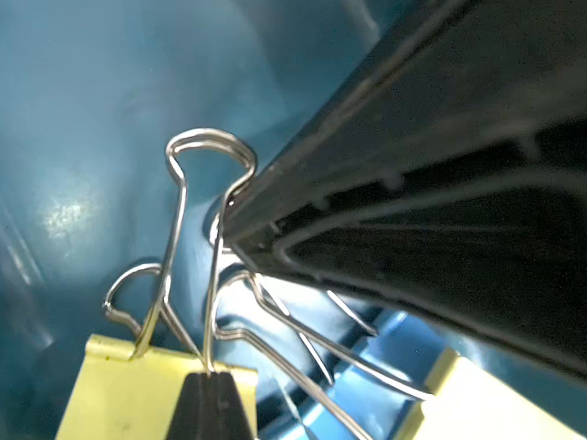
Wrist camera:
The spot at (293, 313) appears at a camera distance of 14 cm.
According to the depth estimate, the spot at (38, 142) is 9 cm from the camera.
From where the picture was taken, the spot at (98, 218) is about 10 cm away.
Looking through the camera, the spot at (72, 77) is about 9 cm away.
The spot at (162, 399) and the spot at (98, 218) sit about 5 cm from each other.
